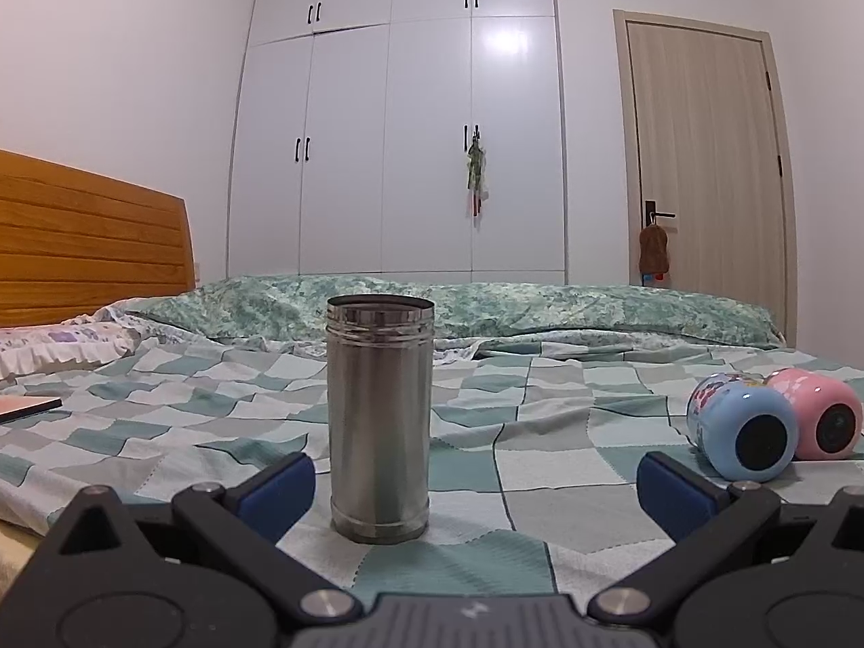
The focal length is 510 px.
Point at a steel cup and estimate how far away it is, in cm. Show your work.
Position in the image: (379, 417)
Edge pixels: (327, 419), (430, 419)
Span in pixels = 430 - 327 = 103 px
Physical span: about 5.9 cm
Depth = focal length * physical span / span in pixels = 510 * 5.9 / 103 = 29.2 cm
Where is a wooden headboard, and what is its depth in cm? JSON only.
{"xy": [52, 232], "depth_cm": 112.0}
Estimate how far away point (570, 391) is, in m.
0.720
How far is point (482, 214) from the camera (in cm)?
229.7
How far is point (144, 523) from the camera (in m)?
0.078
